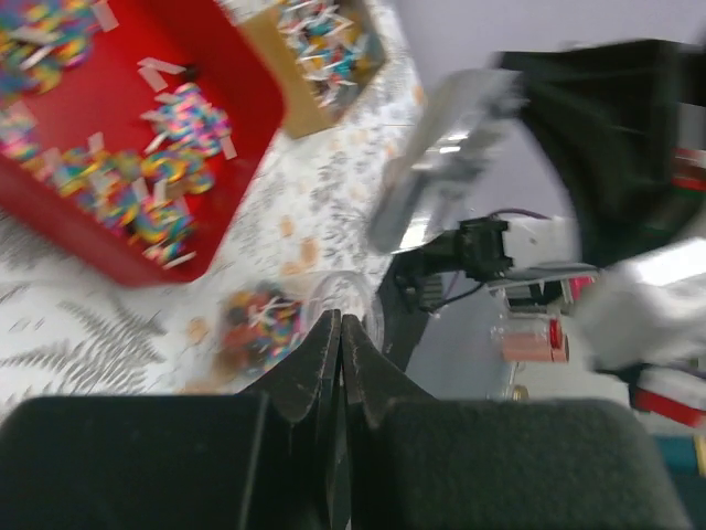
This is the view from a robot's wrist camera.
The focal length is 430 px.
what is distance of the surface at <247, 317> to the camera 332 millimetres
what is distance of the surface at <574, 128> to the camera 197 millimetres
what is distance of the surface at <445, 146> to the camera 190 millimetres
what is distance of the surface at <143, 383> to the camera 283 millimetres
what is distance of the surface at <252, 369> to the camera 339 millimetres
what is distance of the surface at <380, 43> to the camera 519 millimetres
